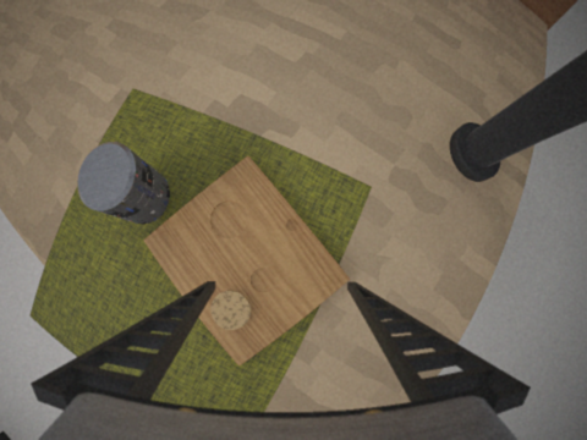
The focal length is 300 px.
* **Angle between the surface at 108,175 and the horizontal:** 0°
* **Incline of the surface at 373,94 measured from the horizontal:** 0°
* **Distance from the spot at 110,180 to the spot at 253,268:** 18.7cm
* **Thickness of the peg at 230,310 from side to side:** 4.7cm
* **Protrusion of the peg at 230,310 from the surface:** 0.7cm
